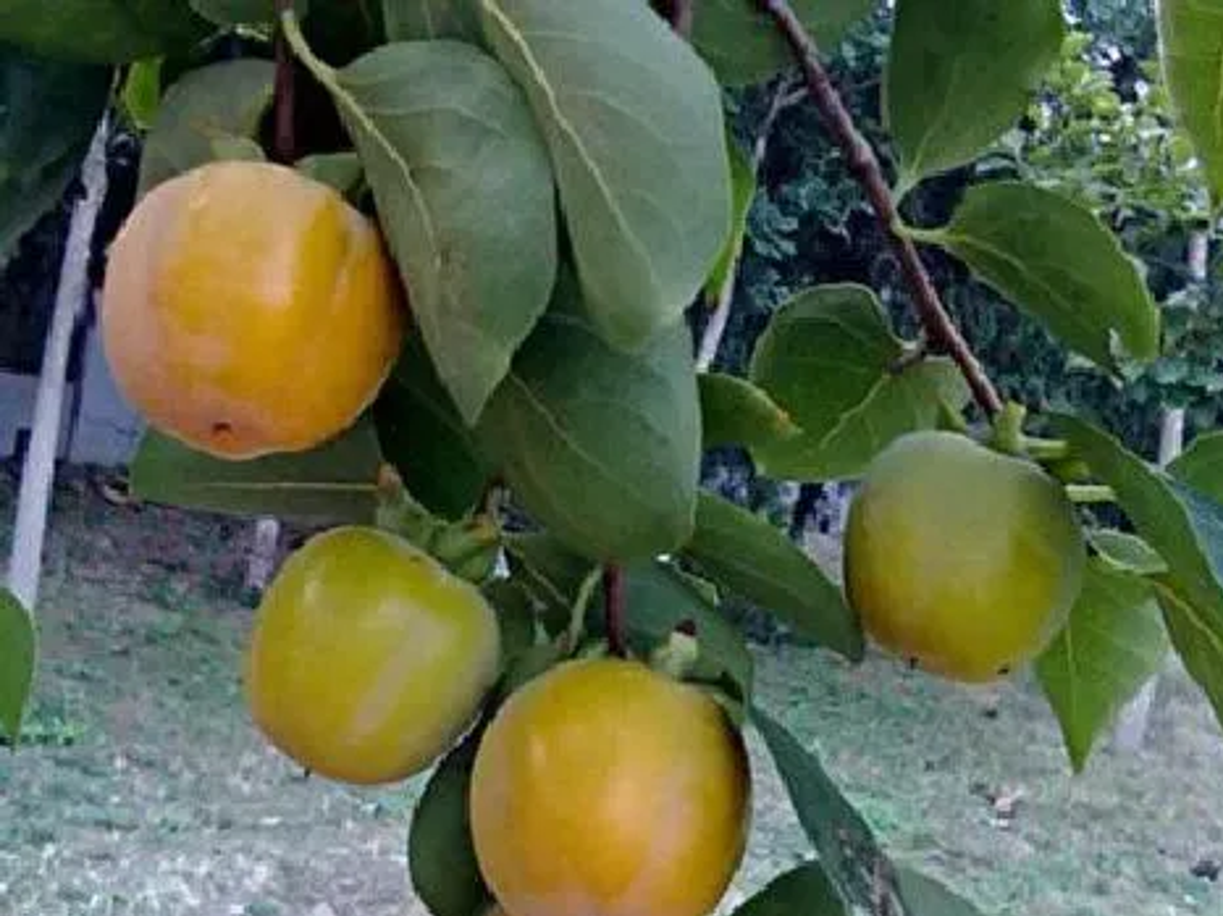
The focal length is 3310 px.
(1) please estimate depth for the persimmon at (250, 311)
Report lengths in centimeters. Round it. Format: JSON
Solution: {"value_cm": 65}
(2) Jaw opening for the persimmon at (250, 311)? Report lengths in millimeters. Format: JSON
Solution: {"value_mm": 59}
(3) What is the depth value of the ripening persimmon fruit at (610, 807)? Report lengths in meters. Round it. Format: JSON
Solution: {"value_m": 0.70}
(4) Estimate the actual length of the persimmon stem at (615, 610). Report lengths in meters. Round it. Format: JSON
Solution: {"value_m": 0.02}
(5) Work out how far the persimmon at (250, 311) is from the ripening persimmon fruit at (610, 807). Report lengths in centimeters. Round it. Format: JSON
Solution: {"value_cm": 13}
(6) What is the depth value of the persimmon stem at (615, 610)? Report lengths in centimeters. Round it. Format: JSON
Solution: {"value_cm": 74}
